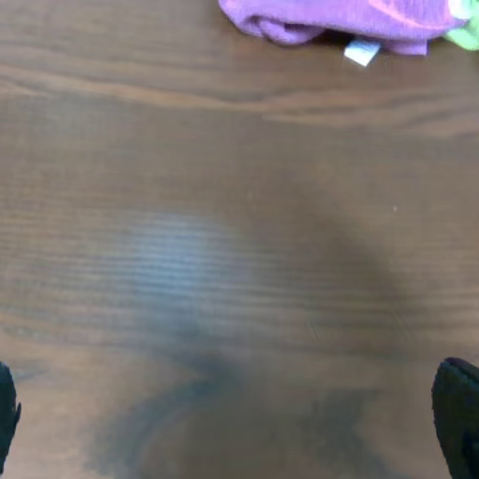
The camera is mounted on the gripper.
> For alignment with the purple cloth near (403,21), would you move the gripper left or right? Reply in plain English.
For alignment with the purple cloth near (403,21), the direction of travel is right.
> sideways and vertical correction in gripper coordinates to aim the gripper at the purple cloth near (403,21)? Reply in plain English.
The in-plane displacement from the gripper axis to the purple cloth near (403,21) amounts to 0.138 meters right and 0.085 meters up.
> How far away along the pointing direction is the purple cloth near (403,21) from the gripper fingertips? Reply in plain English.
In the gripper's forward direction, the gap from the tips to the purple cloth near (403,21) measures 0.285 meters.
